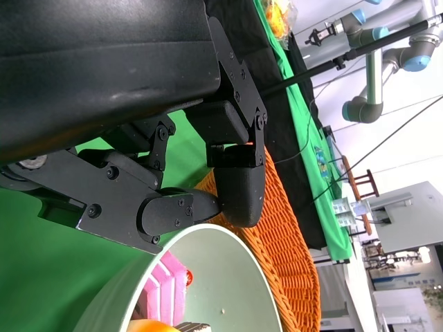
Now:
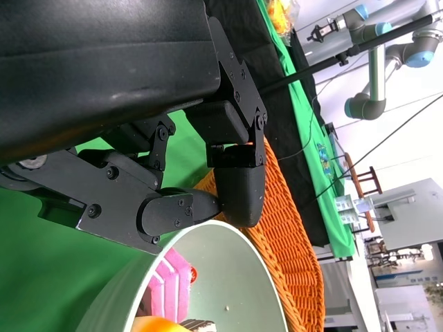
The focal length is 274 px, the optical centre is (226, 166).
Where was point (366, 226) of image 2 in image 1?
[363, 229]
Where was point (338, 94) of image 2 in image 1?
[335, 97]
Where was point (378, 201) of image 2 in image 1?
[375, 204]
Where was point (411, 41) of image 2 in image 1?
[408, 45]
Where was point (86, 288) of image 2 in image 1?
[82, 290]
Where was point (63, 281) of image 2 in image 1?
[59, 284]
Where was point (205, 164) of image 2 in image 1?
[203, 165]
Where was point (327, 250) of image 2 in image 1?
[324, 252]
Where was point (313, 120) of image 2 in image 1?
[311, 123]
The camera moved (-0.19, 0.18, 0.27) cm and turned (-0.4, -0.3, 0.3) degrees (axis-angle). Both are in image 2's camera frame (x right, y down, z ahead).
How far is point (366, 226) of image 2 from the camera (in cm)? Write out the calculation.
In image 1: (363, 229)
Lens distortion: small
With the camera's turn undone = (363, 229) rotated by (0.4, 0.3, -0.3) degrees = (365, 226)
Shift in x = 365 − 366 = -1 px, too small to triangulate
Estimated depth ≈ 112.8 cm
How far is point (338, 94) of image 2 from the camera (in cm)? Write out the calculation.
In image 1: (335, 97)
Lens distortion: small
With the camera's turn undone = (335, 97) rotated by (0.4, 0.3, -0.3) degrees = (336, 94)
Shift in x = 336 − 338 = -2 px, too small to triangulate
Estimated depth ≈ 187.4 cm
